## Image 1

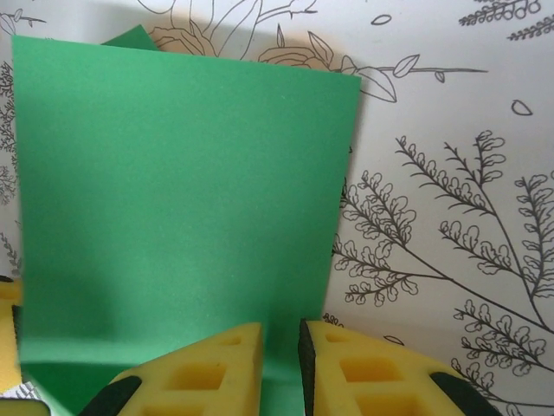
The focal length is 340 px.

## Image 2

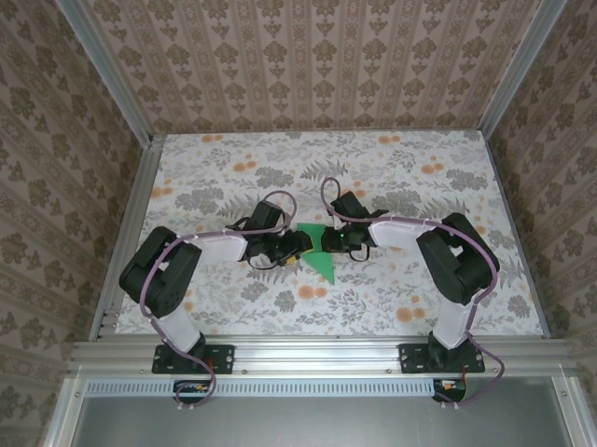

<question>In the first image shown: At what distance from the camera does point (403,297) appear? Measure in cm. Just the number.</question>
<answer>8.4</answer>
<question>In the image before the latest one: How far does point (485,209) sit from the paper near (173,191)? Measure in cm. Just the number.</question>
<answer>7.6</answer>
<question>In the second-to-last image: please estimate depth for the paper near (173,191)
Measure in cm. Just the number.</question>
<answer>9.0</answer>
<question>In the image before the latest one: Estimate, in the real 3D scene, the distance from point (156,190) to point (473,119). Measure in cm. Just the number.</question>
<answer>7.9</answer>
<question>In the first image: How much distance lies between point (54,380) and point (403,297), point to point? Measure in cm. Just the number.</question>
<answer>10.9</answer>
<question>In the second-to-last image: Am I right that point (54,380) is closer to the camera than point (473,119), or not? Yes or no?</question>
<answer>no</answer>
